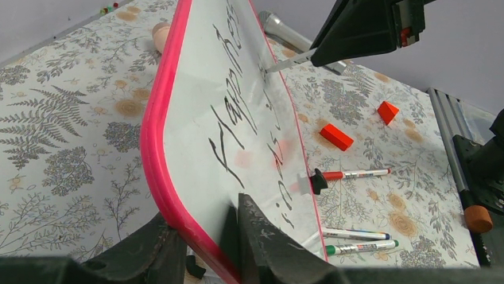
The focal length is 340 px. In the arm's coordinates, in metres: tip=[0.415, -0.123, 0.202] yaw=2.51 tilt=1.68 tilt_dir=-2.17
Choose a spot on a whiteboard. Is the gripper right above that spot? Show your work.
Whiteboard: at (222, 144)
Spot straight below the gripper: (211, 202)
Error right in the image ~ 0.003 m
Error up in the image ~ 0.028 m
Image right, in the arm's axes = (cos(yaw), sin(yaw)) = (cos(2.51), sin(2.51)) = (-0.807, 0.590)
Image up, in the arm's axes = (-sin(yaw), cos(yaw)) = (-0.590, -0.807)
Move = error right * image right + error up * image up = 0.003 * (-0.807, 0.590) + 0.028 * (-0.590, -0.807) = (-0.019, -0.021) m
New position = tip + move = (0.415, -0.123) + (-0.019, -0.021) = (0.396, -0.144) m
Length of the move = sqrt((-0.019)**2 + (-0.021)**2) = 0.028 m
Lined up (within 0.02 m)? 0.028 >= 0.02, so no
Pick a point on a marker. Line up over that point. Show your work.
Marker: at (356, 247)
Spot straight below the gripper: (211, 202)
Error right in the image ~ 0.219 m
Error up in the image ~ 0.124 m (measured in the arm's xy plane; from this camera angle, the point appears below the landing spot)
Image right, in the arm's axes = (cos(yaw), sin(yaw)) = (cos(2.51), sin(2.51)) = (-0.807, 0.590)
Image up, in the arm's axes = (-sin(yaw), cos(yaw)) = (-0.590, -0.807)
Move = error right * image right + error up * image up = 0.219 * (-0.807, 0.590) + 0.124 * (-0.590, -0.807) = (-0.250, 0.029) m
New position = tip + move = (0.415, -0.123) + (-0.250, 0.029) = (0.165, -0.094) m
Length of the move = sqrt((-0.250)**2 + 0.029**2) = 0.252 m
Lined up before moving (within 0.02 m)? 0.252 >= 0.02, so no
